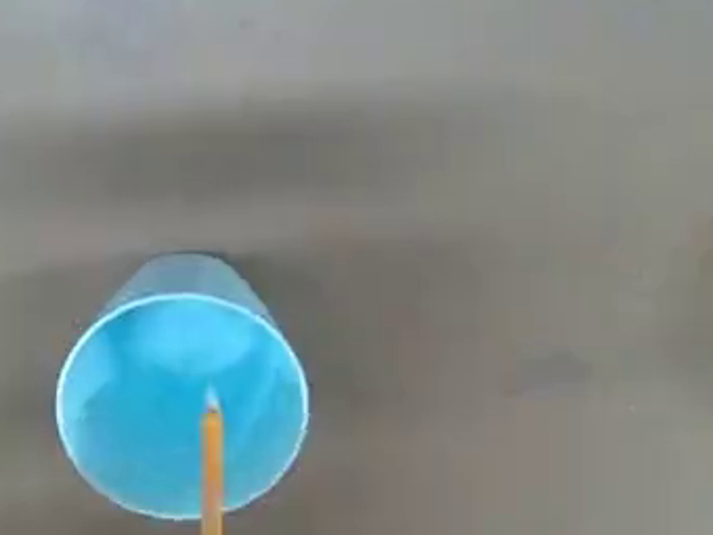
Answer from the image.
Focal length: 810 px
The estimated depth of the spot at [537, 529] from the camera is 14.7 inches.
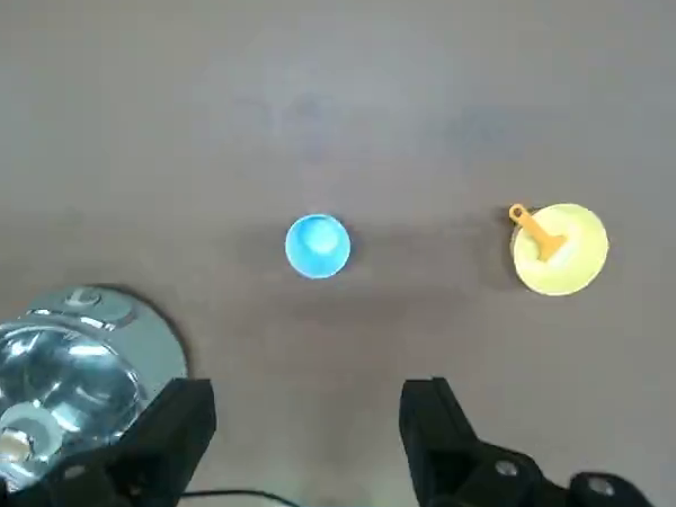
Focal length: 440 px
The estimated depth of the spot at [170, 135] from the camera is 22.6 inches.
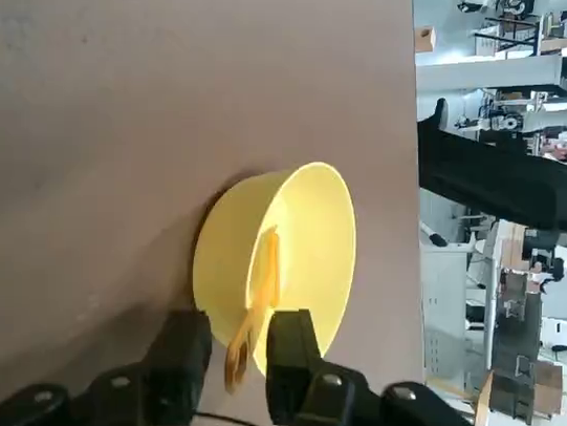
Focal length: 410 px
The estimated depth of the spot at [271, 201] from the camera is 7.1 inches.
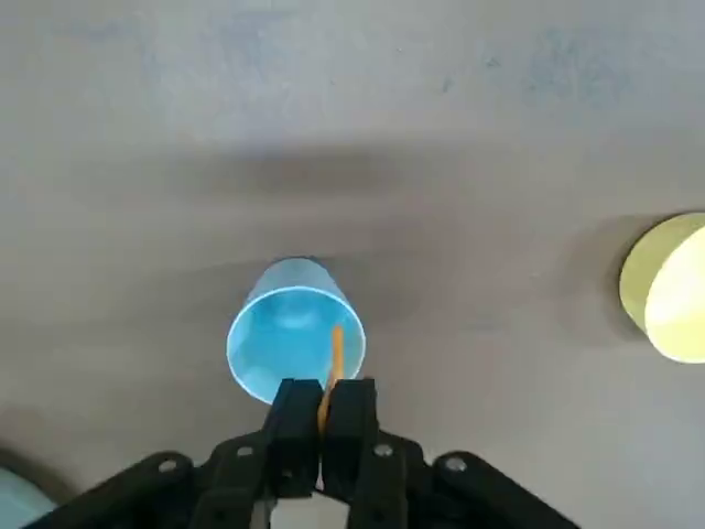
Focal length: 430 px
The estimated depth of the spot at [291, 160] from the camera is 11.0 inches.
